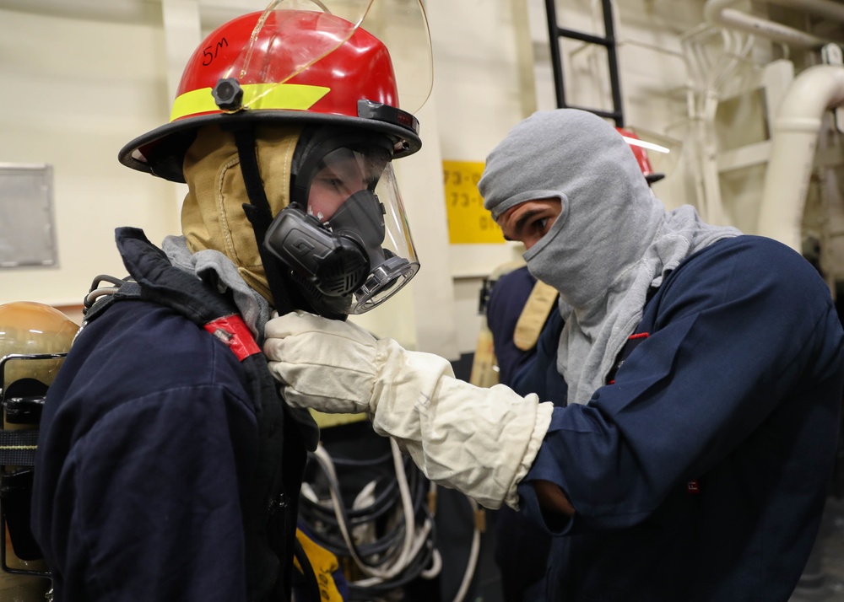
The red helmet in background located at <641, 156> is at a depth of 177 cm.
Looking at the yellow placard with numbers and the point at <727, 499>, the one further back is the yellow placard with numbers.
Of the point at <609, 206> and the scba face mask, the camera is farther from the point at <609, 206>.
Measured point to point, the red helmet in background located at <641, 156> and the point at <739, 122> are 143 cm apart.
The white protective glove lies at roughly 83 cm from the camera.
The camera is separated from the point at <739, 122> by 294 cm.
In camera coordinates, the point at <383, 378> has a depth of 84 cm.
